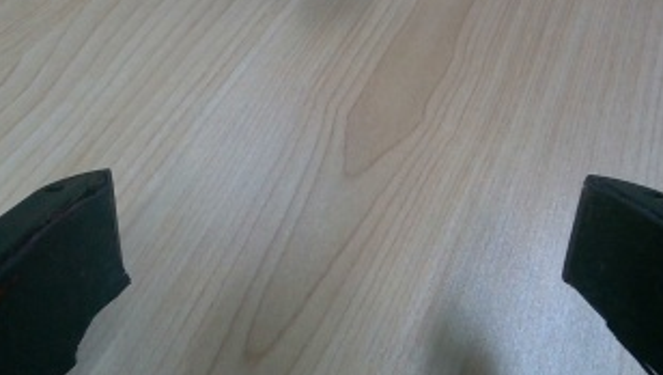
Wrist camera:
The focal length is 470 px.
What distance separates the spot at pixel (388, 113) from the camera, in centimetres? 15.6 centimeters
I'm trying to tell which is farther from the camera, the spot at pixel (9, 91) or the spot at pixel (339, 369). The spot at pixel (9, 91)
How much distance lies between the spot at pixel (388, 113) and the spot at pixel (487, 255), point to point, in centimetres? 5.5 centimeters
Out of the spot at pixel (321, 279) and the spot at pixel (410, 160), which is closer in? The spot at pixel (321, 279)
